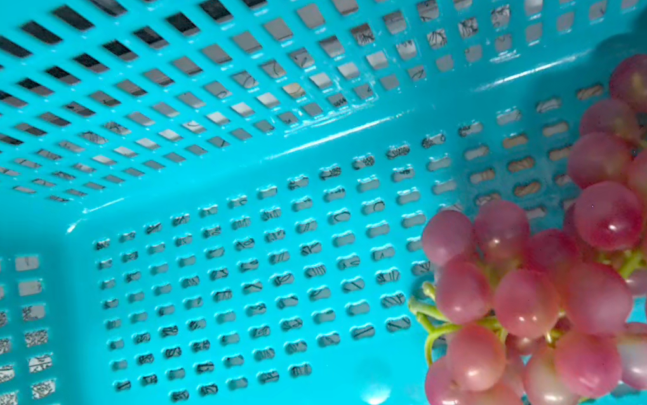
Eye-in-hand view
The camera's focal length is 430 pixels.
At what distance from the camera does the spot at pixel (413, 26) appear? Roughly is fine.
About 13 cm.
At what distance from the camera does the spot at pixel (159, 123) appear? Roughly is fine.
About 17 cm.
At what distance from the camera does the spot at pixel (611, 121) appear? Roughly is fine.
About 13 cm.
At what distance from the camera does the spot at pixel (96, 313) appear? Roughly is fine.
About 23 cm.
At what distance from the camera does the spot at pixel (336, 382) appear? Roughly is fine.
About 18 cm.
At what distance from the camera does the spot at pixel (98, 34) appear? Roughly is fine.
About 13 cm.
